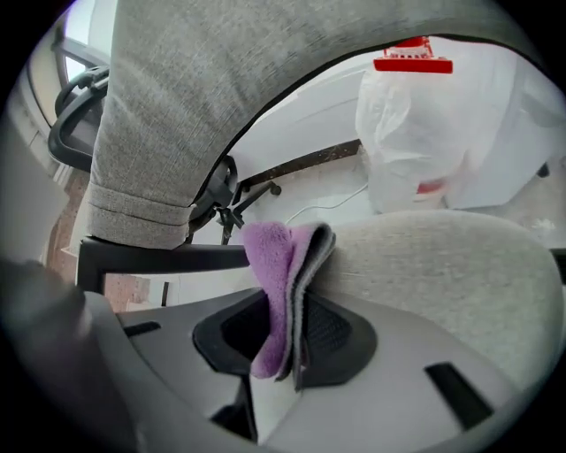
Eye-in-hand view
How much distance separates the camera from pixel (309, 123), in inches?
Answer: 20.2in
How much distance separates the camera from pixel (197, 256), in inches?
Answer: 6.0in
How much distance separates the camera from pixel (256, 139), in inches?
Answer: 25.5in
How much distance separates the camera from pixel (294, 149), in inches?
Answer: 26.2in
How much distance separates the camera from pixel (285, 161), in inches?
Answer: 29.7in
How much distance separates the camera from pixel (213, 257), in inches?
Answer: 6.7in
